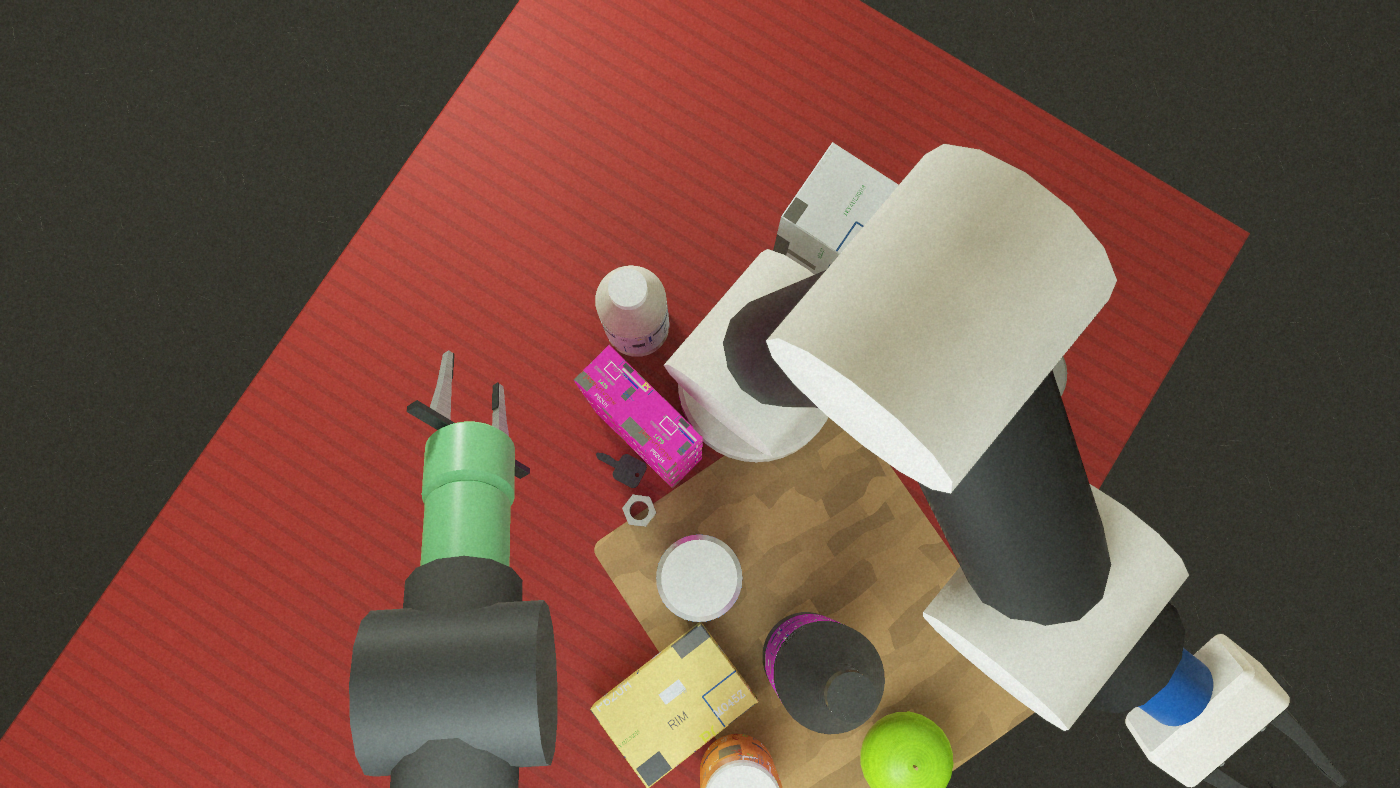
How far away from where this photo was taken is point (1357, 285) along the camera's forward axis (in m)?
1.890

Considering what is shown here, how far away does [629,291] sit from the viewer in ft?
2.961

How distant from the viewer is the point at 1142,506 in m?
1.840

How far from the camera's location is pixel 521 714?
666 mm

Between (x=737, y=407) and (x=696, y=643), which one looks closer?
(x=737, y=407)

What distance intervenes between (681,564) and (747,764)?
154 millimetres

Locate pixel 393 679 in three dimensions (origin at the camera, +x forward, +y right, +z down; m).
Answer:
(0.668, -0.175, 0.163)

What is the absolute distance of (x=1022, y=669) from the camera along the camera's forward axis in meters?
0.640

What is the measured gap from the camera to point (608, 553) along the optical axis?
40.06 inches

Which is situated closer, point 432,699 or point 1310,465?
point 432,699

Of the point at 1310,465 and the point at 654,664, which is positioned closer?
the point at 654,664

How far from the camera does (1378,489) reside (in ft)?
6.049

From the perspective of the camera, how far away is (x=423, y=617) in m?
0.698

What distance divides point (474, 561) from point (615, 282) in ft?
0.880

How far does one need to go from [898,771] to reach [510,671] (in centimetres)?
39.5

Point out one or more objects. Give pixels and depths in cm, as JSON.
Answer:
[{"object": "box", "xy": [640, 416], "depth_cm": 84.4}, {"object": "bottle", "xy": [823, 672], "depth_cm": 75.9}]

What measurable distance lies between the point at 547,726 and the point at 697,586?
0.711ft

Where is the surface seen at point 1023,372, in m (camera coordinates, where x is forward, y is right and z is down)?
(0.488, 0.135, -0.009)
